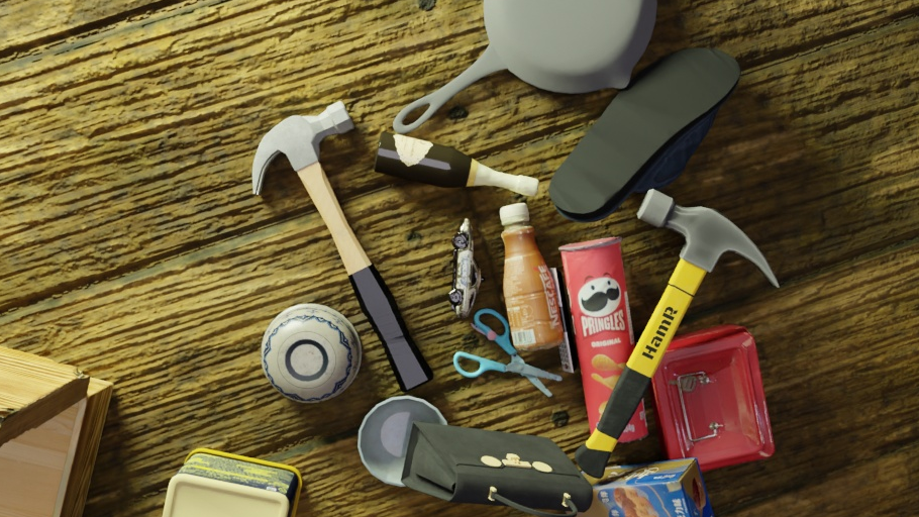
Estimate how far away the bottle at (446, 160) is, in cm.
103.9
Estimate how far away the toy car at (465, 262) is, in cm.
105.5
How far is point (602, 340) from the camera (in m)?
1.038
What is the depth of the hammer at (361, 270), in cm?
104.6
